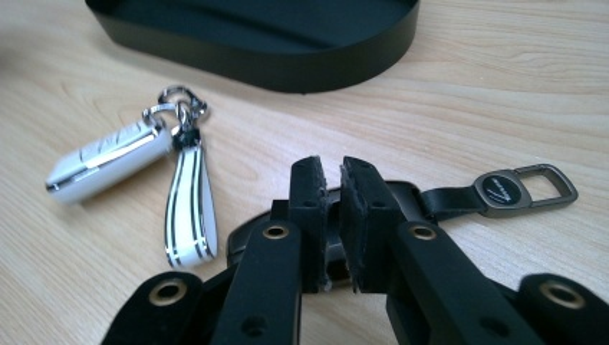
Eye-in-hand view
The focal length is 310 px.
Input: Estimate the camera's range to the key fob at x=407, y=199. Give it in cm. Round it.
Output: 13
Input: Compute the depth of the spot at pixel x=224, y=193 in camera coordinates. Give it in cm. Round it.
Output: 16
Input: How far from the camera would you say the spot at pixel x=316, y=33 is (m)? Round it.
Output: 0.24
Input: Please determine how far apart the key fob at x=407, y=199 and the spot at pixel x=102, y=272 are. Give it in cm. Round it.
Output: 14
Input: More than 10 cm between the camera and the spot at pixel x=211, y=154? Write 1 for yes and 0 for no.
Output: 1
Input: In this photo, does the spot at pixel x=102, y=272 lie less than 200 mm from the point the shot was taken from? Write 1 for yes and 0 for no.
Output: 1
